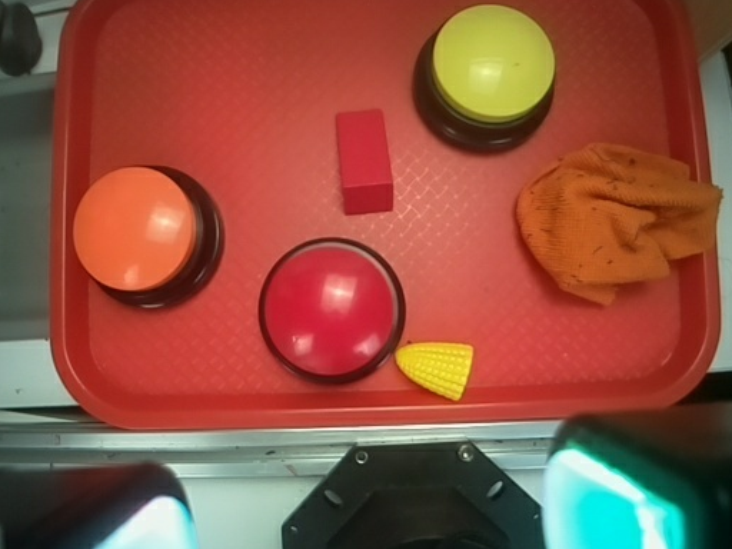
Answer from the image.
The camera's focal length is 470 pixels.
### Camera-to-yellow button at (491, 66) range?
Somewhere near 0.263 metres.

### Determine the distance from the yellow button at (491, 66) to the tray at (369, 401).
About 0.206 metres, straight-line.

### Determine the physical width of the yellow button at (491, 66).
It's about 0.072 metres across.

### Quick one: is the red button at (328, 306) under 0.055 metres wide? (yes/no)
No

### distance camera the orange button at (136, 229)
I'd say 0.257 metres.

